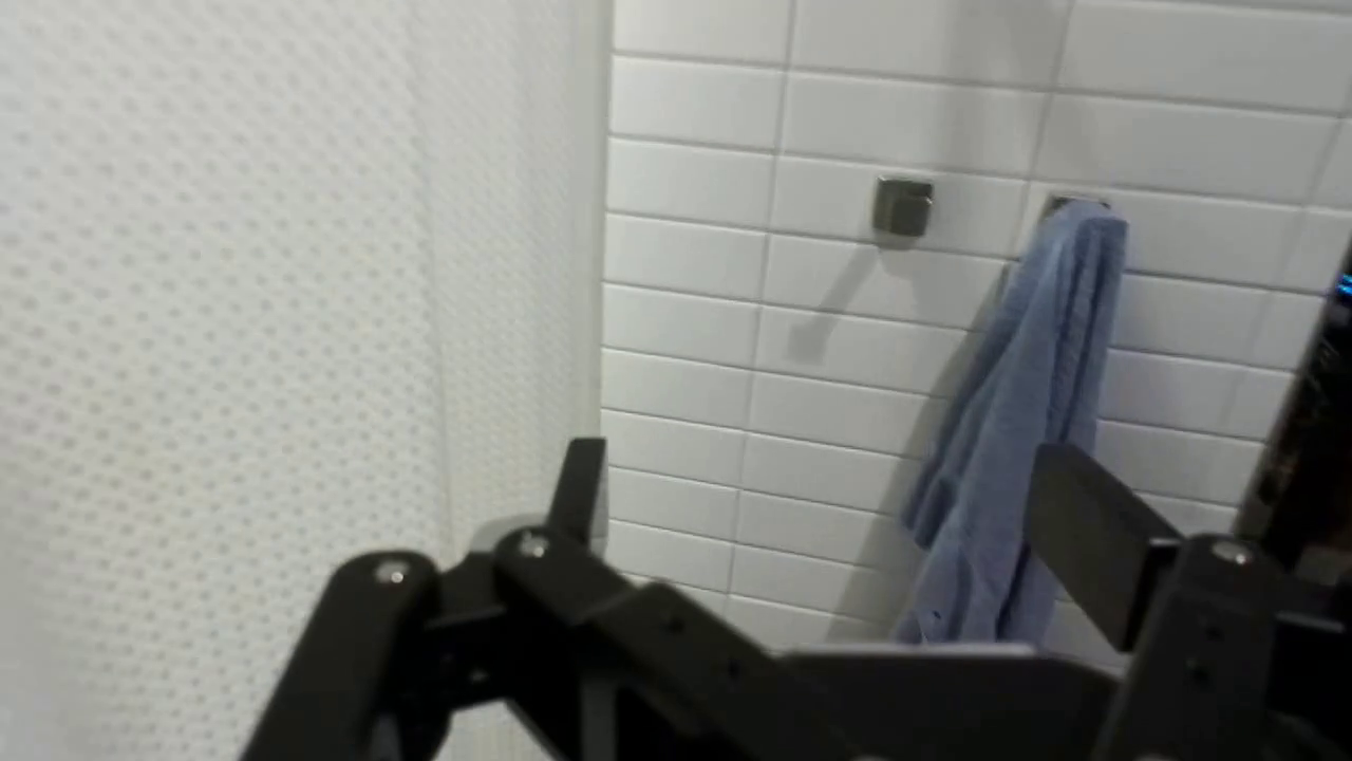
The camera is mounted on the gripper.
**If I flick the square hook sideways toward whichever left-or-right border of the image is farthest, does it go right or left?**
left

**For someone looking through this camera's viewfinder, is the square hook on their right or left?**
right

